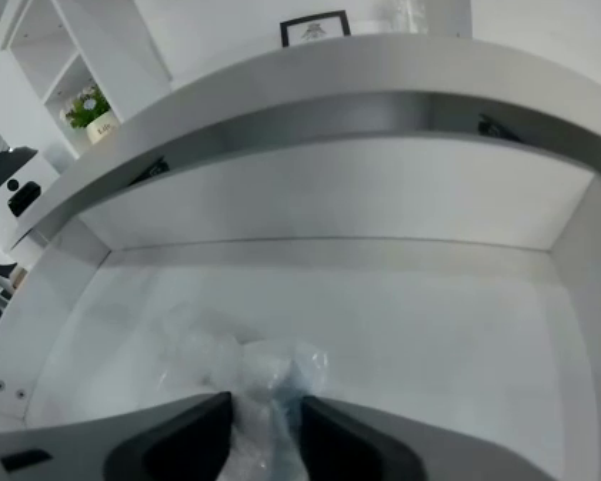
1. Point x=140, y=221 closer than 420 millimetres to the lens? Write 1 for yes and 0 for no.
1
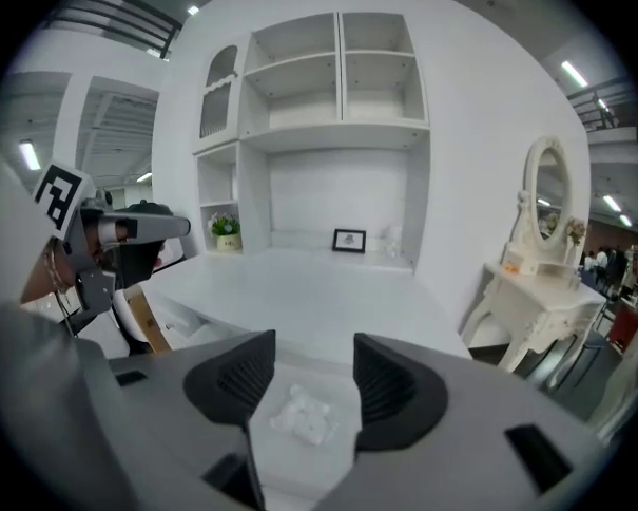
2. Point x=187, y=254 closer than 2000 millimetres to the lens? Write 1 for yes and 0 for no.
1
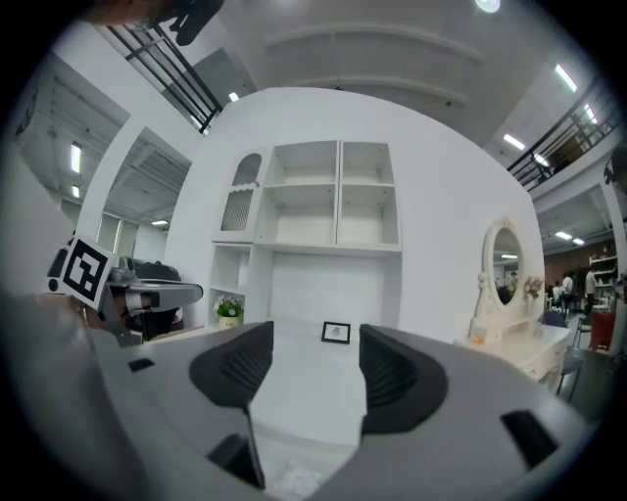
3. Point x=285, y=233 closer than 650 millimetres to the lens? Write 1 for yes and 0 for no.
0
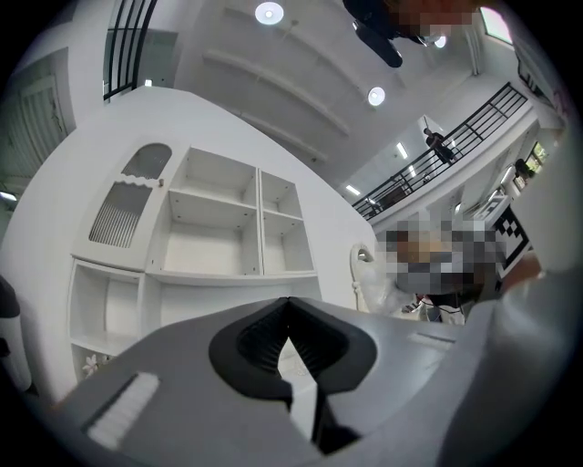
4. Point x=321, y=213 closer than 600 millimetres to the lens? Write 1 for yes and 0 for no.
0
